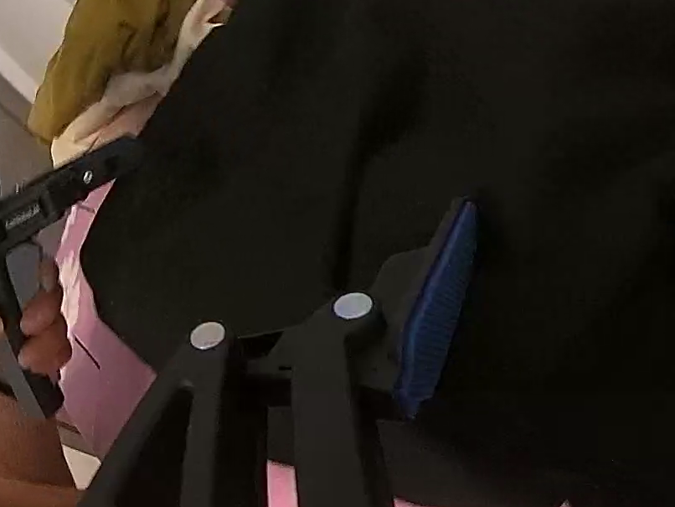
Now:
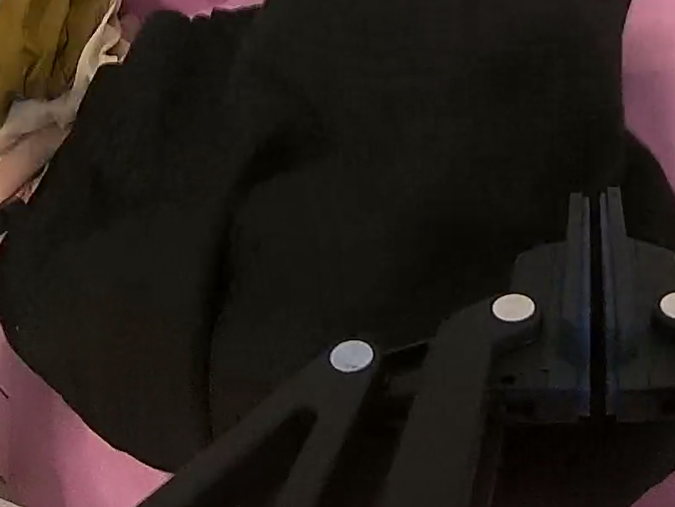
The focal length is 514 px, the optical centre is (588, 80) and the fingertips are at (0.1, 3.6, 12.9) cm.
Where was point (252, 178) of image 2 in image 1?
[371, 134]
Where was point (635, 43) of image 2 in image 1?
out of view
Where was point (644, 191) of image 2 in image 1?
out of view
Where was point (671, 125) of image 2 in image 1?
out of view
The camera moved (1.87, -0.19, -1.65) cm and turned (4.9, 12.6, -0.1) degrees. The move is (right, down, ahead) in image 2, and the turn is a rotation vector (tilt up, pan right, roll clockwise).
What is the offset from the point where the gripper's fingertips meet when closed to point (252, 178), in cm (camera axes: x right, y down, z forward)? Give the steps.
In image 1: (371, 134)
Lens distortion: too large to triangulate
Estimated depth ≈ 16.9 cm
Right of the camera ≈ -13.3 cm
Down from the camera ≈ 3.9 cm
From the fingertips = (right, down, depth) − fingertips = (-13.3, 3.9, 16.9) − (0.1, 3.6, 12.9) = (-13.4, 0.3, 4.0) cm
Between the fingers? no
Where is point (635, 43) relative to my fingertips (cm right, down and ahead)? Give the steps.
In image 1: out of view, so can't triangulate
Estimated depth ≈ 23.9 cm
Right of the camera = (x − centre x) × depth / focal length = (635 − 588) × 23.9 / 514 = 2.2 cm
Down from the camera = (y − centre y) × depth / focal length = (43 − 80) × 23.9 / 514 = -1.7 cm
From the fingertips = (right, down, depth) − fingertips = (2.2, -1.7, 23.9) − (0.1, 3.6, 12.9) = (2.1, -5.3, 11.0) cm
Between the fingers? no
